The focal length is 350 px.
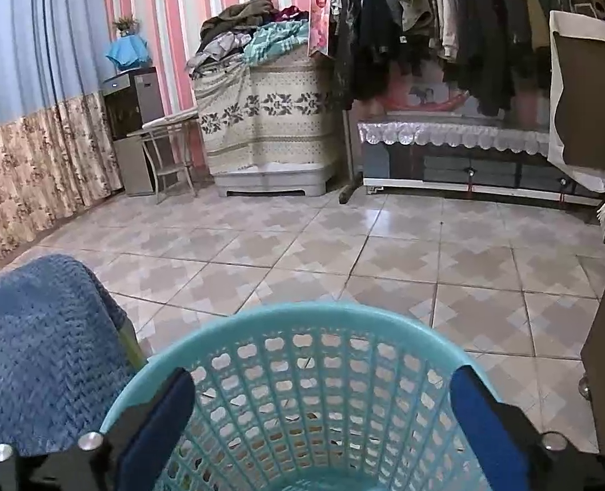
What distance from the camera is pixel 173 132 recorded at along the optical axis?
2.423 meters

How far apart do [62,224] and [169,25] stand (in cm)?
176.0

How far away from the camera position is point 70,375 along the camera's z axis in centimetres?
24.8

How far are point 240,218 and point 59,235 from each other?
1.537 meters

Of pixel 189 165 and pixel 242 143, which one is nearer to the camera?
pixel 242 143

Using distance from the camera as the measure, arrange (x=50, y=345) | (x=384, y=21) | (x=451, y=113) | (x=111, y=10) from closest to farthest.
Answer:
1. (x=50, y=345)
2. (x=384, y=21)
3. (x=451, y=113)
4. (x=111, y=10)

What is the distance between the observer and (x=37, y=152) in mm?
2034

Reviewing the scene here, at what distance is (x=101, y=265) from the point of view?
1.586 m

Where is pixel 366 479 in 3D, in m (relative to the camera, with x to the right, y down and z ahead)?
(0.069, 0.260, 0.325)

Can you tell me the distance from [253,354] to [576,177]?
1656mm

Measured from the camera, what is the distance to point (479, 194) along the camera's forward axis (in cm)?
167.6

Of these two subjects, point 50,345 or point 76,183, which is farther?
point 76,183

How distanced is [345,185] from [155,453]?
80.32 inches

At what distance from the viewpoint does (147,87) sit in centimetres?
238.0

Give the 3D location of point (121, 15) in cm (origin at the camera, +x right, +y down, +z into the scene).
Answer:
(-158.8, -201.6, 226.9)

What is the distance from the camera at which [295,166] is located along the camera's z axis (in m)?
1.915

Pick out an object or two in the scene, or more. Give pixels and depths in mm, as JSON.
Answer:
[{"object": "light blue plastic basket", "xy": [297, 330], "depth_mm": 276}, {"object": "clothes rack", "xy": [463, 10], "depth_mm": 1198}]

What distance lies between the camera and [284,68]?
1663 mm
